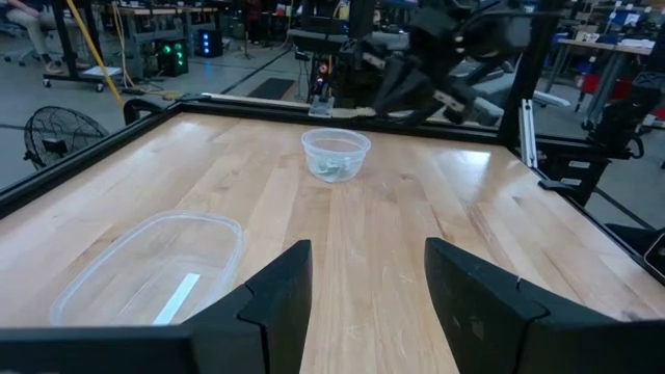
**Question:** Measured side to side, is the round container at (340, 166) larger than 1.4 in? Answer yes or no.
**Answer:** yes

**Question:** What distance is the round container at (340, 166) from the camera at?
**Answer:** approximately 50.4 cm

